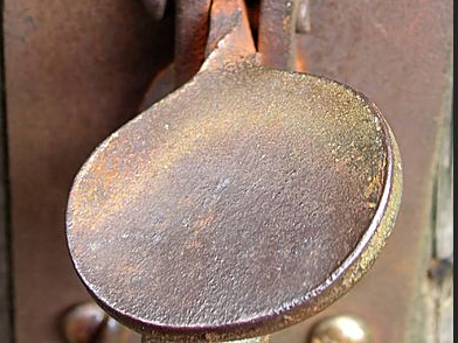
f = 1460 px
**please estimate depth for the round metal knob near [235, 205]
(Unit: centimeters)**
19.4

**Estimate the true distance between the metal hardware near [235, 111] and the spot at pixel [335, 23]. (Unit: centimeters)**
4.5

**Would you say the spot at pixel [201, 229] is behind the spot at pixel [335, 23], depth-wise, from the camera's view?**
nope

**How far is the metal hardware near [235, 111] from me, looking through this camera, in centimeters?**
20.5

